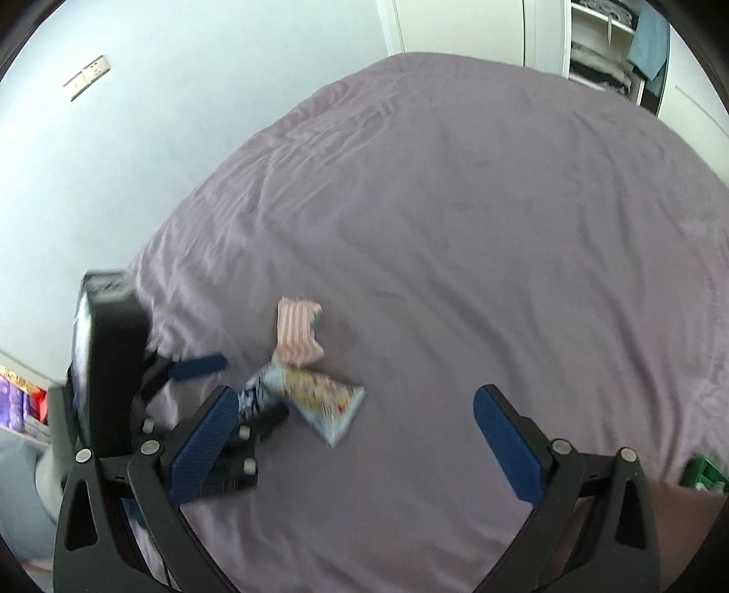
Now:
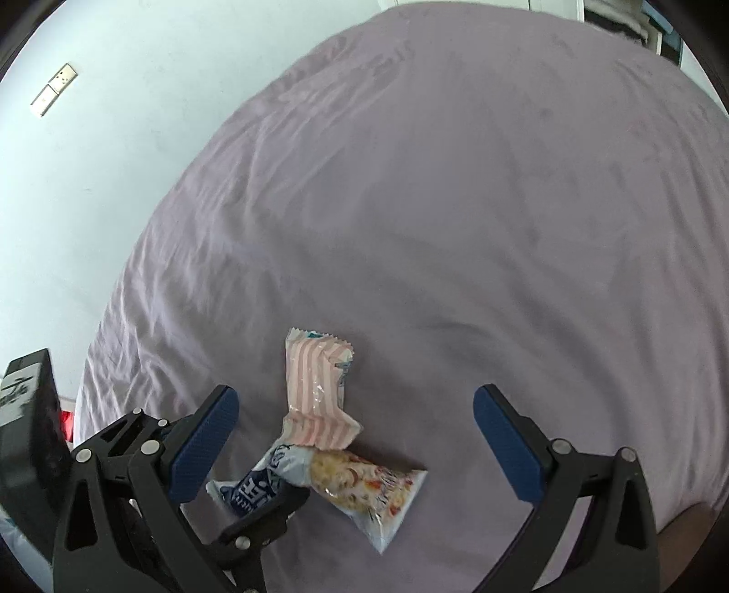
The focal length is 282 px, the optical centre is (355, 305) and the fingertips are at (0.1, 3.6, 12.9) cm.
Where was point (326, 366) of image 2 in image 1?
[304, 318]
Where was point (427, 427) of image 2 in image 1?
[366, 357]
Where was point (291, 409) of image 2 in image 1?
[279, 344]
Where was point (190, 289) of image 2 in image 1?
[208, 269]
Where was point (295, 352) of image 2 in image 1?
[284, 311]
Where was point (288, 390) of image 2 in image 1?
[278, 334]
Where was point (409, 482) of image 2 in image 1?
[352, 393]
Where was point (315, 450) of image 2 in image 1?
[291, 366]
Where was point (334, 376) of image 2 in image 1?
[309, 323]
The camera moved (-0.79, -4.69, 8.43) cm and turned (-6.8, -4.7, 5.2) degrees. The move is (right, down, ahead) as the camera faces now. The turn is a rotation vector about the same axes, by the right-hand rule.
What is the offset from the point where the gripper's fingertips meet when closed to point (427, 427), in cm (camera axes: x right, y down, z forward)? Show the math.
Match in image 1: (366, 357)
Lens distortion: too large to triangulate
Estimated depth ≈ 12.3 cm
Right of the camera ≈ 3.4 cm
Down from the camera ≈ 5.8 cm
Offset = (right, down, depth) − fingertips = (3.4, 5.8, 12.3) − (0.1, 3.6, 12.9) = (3.3, 2.2, -0.6) cm
Between the fingers? no
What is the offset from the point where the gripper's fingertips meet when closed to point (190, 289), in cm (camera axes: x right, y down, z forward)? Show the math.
Match in image 1: (208, 269)
Lens distortion: noticeable, but triangulation still works here
Corrected for the turn = (208, 269) rotated by (6.8, 4.7, -5.2) degrees = (230, 249)
Disparity in x = 230 − 190 = 40 px
Pixels from centre = 230 − 355 = -125 px
Depth = (focal length × move right − pixels from centre × move ahead) / disparity = (282 × (-0.79) − (-125) × 8.43) / 40 = (-222.78 − (-1053.75)) / 40 = 830.97 / 40 = 20.8 cm
Right of the camera ≈ -14.0 cm
Down from the camera ≈ -1.4 cm
Offset = (right, down, depth) − fingertips = (-14.0, -1.4, 20.8) − (0.1, 3.6, 12.9) = (-14.1, -5.0, 7.9) cm
Between the fingers? no
